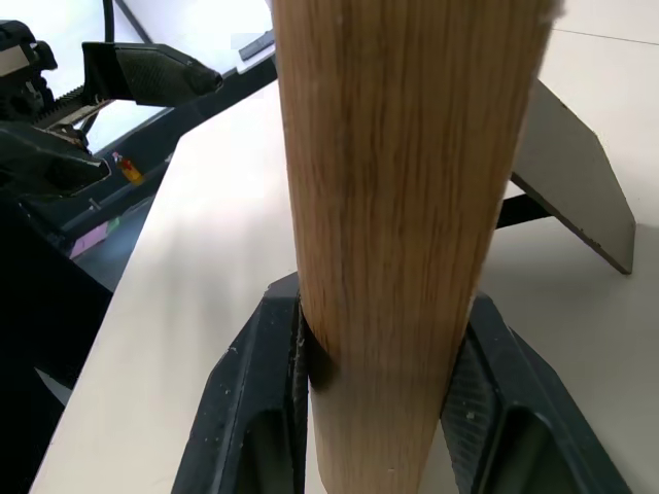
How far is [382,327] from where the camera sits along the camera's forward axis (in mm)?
62

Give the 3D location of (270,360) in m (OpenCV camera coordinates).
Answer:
(-0.008, 0.017, 0.061)

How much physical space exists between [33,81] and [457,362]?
0.218 meters

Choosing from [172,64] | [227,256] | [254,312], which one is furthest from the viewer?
[227,256]

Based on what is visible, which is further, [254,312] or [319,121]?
[254,312]

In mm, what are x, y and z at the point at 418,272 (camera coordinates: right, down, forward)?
(13, 4, 57)

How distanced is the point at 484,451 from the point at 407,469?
0.039 meters

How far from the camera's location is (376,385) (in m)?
0.070

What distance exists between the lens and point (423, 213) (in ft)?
0.174

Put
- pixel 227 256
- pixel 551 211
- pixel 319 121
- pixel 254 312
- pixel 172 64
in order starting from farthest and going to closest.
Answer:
pixel 227 256, pixel 172 64, pixel 551 211, pixel 254 312, pixel 319 121

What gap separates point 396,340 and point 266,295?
2.5 cm

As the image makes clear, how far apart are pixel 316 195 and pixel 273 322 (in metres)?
0.025

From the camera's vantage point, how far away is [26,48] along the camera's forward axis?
182 millimetres

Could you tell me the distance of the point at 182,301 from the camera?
0.878ft

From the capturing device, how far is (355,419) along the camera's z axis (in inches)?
3.10

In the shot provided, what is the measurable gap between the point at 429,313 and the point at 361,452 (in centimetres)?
4.5

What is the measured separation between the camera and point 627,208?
0.142 metres

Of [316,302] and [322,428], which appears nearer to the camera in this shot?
[316,302]

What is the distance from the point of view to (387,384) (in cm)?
7.0

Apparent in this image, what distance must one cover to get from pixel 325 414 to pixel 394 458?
22 mm

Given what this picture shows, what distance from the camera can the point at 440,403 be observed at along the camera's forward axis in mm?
75

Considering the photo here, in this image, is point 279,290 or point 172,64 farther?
point 172,64

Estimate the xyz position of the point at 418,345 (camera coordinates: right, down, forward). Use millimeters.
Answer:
(15, 16, 64)
